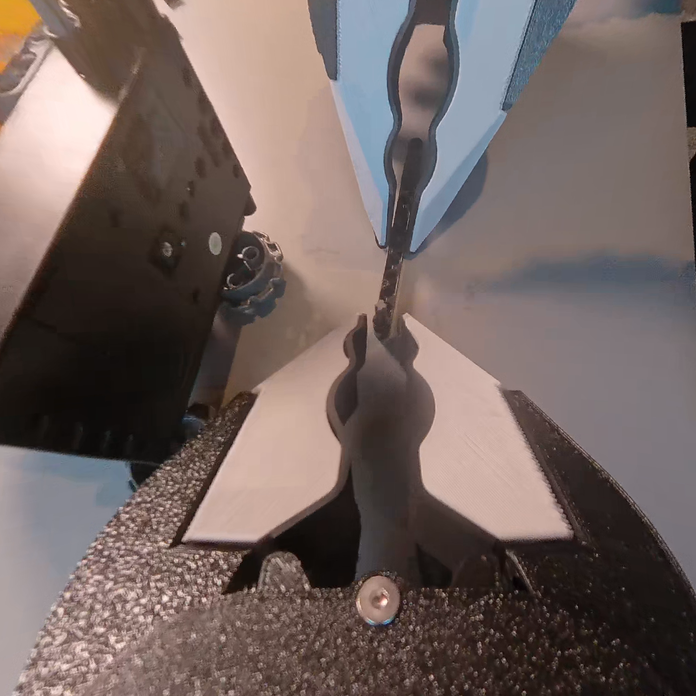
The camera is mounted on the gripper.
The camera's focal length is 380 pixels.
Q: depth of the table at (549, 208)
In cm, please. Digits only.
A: 18.0
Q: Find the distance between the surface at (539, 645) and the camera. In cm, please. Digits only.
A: 4.4
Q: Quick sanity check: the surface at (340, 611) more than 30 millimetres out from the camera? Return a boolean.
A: true
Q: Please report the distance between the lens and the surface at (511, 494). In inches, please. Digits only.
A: 2.6
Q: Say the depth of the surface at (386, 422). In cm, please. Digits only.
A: 16.0
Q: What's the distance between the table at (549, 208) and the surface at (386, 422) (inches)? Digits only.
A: 5.2
